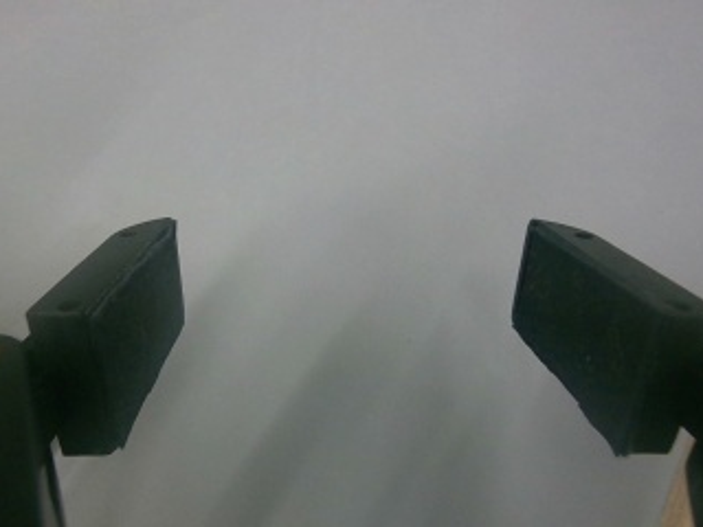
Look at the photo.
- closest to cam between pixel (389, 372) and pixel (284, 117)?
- pixel (389, 372)
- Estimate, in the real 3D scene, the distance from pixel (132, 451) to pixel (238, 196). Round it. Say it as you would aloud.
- nine centimetres
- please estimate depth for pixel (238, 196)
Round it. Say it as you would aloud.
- sixteen centimetres
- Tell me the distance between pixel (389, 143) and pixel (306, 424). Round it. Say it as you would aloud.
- ten centimetres
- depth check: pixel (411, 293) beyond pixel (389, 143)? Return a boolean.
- false
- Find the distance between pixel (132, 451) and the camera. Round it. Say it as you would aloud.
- twelve centimetres
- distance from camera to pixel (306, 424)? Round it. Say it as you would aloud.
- twelve centimetres
